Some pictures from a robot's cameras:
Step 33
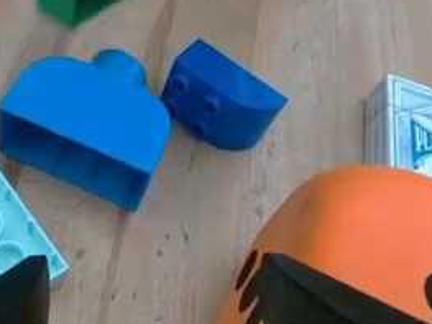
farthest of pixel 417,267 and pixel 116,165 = pixel 116,165
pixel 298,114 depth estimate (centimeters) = 28
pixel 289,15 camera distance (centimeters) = 32
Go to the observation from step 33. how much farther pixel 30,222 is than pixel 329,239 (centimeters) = 4
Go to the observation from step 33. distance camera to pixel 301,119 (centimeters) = 28
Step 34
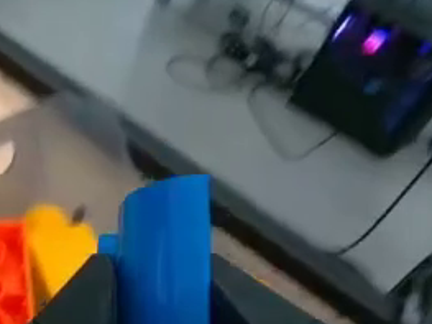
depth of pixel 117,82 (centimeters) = 204
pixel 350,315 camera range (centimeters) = 31
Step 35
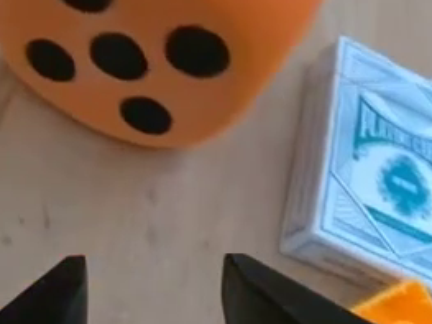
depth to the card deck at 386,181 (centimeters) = 20
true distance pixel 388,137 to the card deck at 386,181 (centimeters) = 2
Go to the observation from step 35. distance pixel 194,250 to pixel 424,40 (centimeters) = 17
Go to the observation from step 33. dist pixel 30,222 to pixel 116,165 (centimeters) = 4
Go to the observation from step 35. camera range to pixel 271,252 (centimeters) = 19
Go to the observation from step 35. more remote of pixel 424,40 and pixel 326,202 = pixel 424,40
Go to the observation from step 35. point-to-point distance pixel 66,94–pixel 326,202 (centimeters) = 9
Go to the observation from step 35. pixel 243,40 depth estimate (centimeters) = 13
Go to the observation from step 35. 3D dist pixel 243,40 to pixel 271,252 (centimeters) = 8
